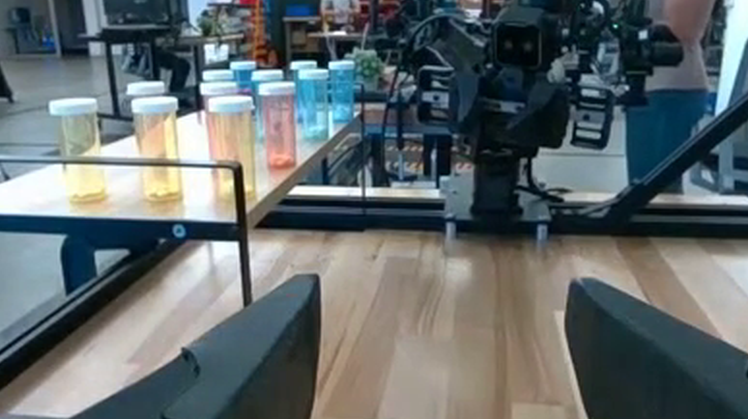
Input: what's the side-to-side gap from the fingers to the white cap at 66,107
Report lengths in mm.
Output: 208 mm to the left
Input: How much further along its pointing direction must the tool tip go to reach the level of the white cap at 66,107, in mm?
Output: 269 mm
